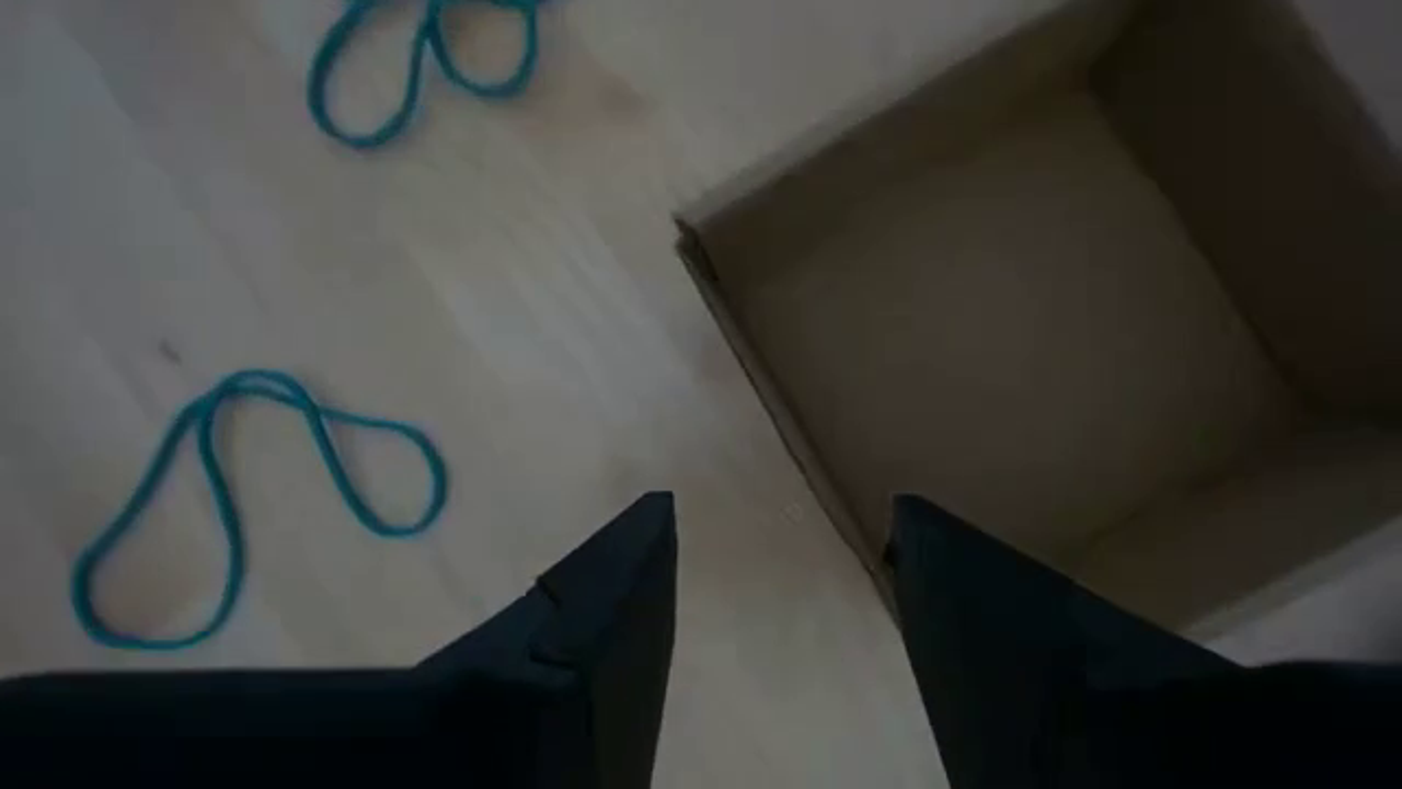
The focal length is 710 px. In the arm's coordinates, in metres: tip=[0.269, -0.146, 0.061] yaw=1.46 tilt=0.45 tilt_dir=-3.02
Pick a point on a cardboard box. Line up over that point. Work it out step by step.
Cardboard box: at (1030, 329)
Spot straight below the gripper: (779, 494)
Gap right in the picture ≈ 0.059 m
Gap up in the picture ≈ 0.040 m
Picture right, in the arm's axes = (cos(yaw), sin(yaw)) = (cos(1.46), sin(1.46)) = (0.111, 0.994)
Picture up, in the arm's axes = (-sin(yaw), cos(yaw)) = (-0.994, 0.111)
Move = gap right × picture right + gap up × picture up = 0.059 × (0.111, 0.994) + 0.040 × (-0.994, 0.111) = (-0.033, 0.063) m
New position = tip + move = (0.269, -0.146) + (-0.033, 0.063) = (0.236, -0.083) m
Length of the move = √((-0.033)² + 0.063²) = 0.071 m
Lined up before moving (within 0.02 m)? 0.071 ≥ 0.02, so no
